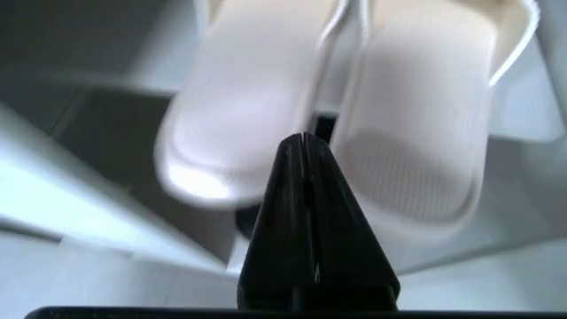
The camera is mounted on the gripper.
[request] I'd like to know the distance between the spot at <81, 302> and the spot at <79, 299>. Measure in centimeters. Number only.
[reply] 1
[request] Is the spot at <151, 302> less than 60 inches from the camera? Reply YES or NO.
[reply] YES
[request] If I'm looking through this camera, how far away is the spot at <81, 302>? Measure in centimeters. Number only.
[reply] 65
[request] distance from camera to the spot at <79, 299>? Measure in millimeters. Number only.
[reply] 658
